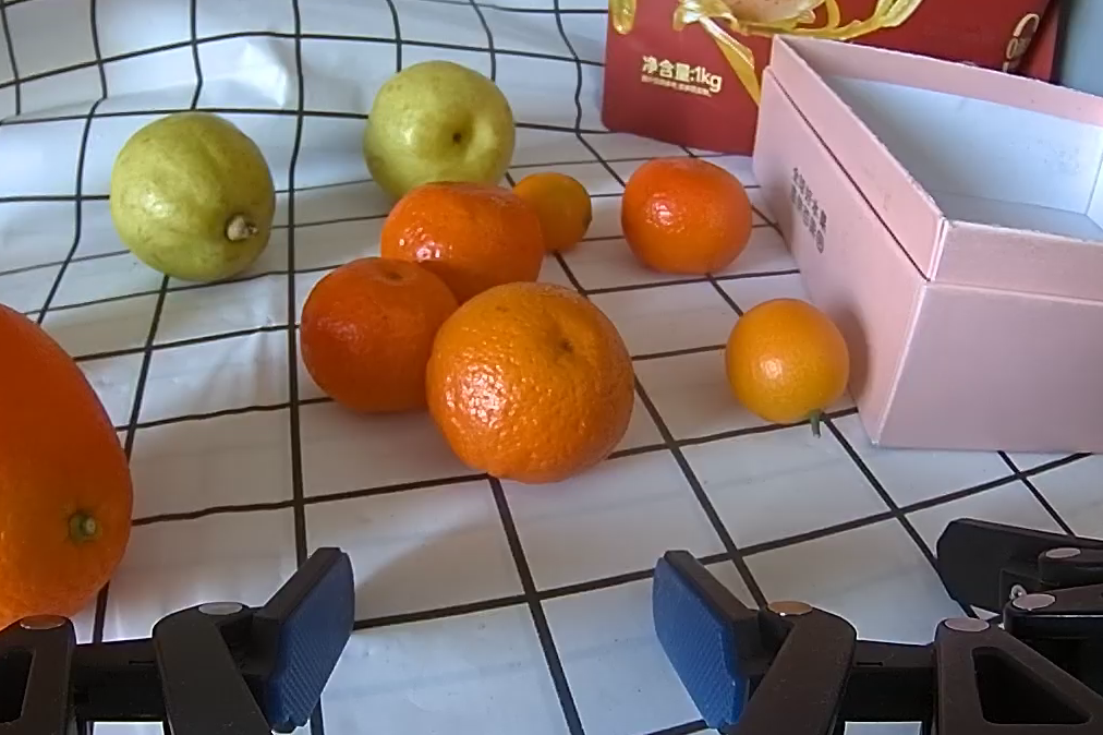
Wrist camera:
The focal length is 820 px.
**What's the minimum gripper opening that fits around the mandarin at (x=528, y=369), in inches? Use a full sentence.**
The true width of the mandarin at (x=528, y=369) is 1.8 inches.

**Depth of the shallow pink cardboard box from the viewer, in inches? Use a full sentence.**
In this image, the depth of the shallow pink cardboard box is roughly 6.7 inches.

